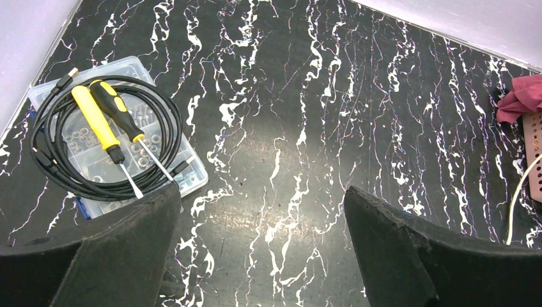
Question for the scene: gripper goes 0.1 m ahead in its facing direction — is the screwdriver at (110, 102) still beyond it?
=> Yes
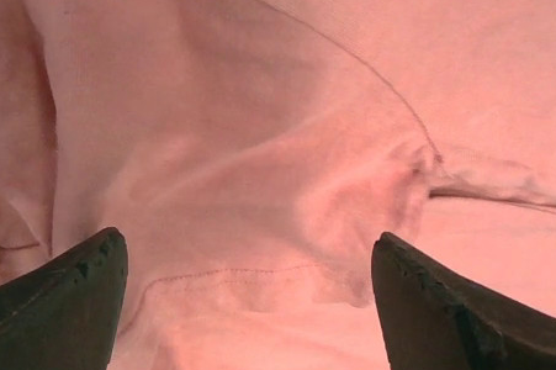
Question for the scene: gripper goes 0.1 m ahead in its facing direction — is the cloth at (259, 68) still beyond it?
=> No
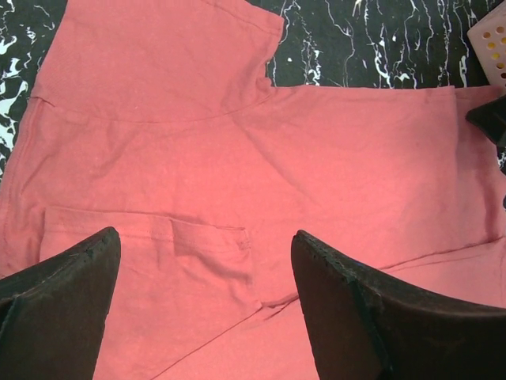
Question for the scene: gripper goes 0.07 m ahead in its facing direction — is the cloth at (175, 152) still beyond it?
=> Yes
